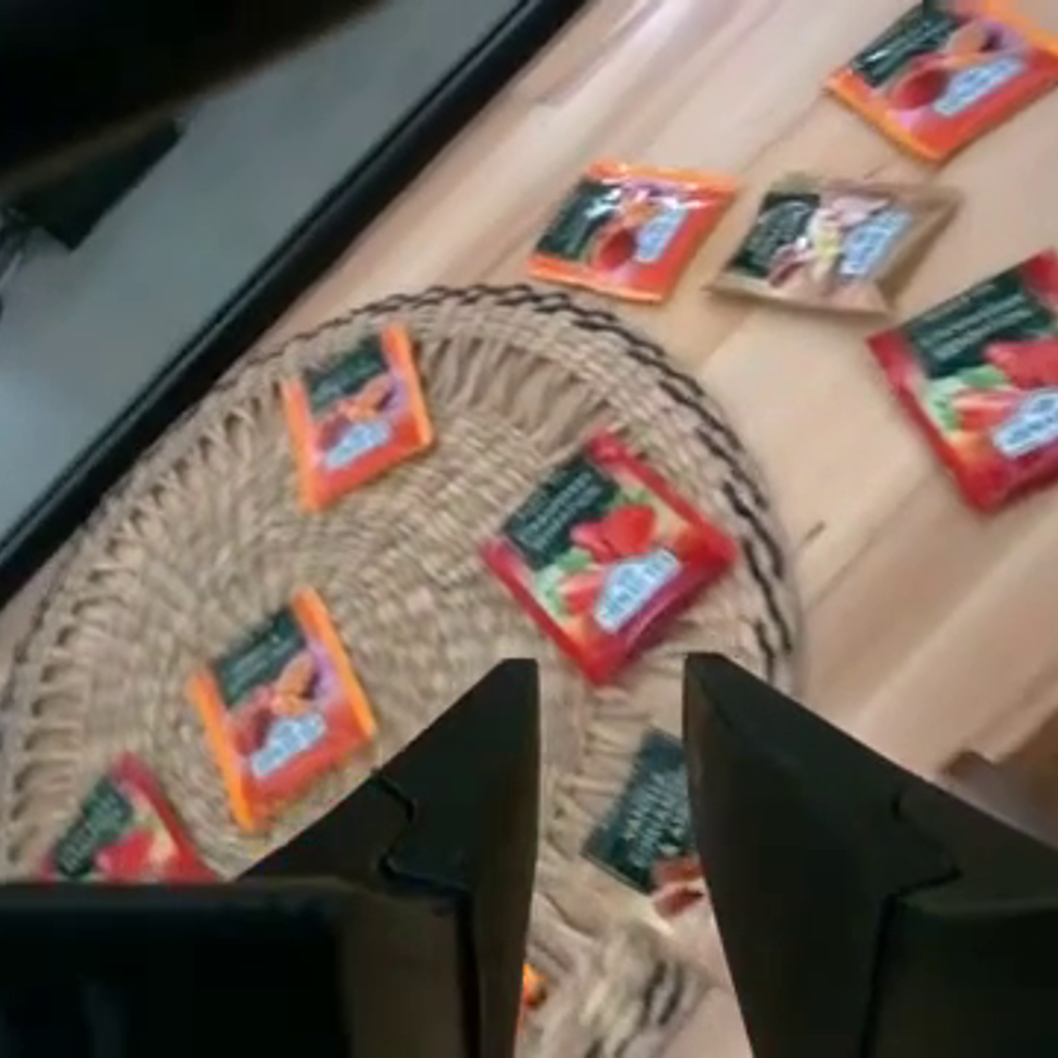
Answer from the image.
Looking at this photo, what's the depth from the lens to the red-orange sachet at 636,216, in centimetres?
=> 40.1 centimetres
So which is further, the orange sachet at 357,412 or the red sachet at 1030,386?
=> the orange sachet
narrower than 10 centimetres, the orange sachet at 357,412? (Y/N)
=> Y
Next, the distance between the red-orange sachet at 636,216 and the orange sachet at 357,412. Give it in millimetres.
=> 145 millimetres
